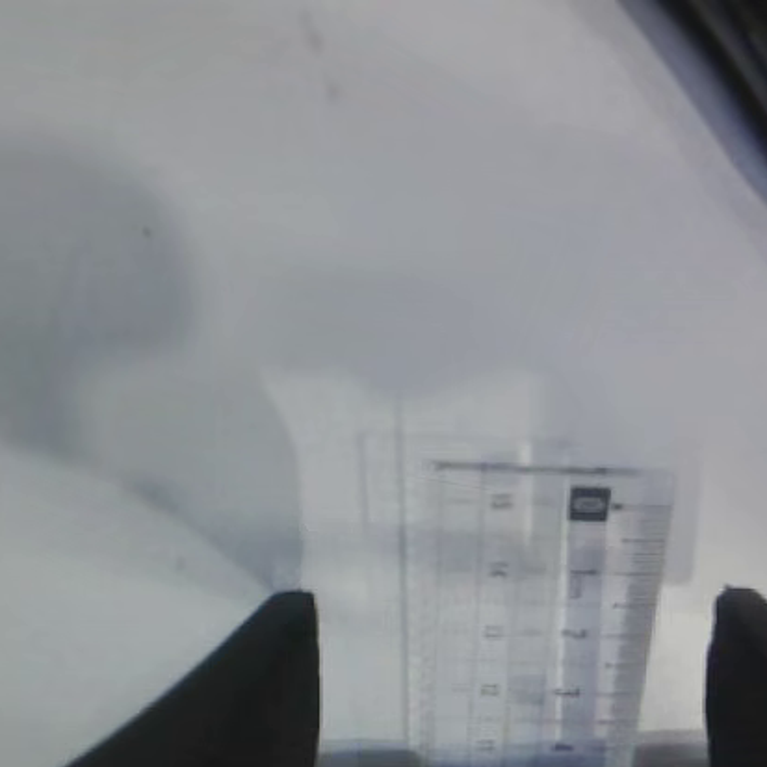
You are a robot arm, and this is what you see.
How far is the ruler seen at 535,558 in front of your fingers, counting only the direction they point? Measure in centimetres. 1.7 centimetres
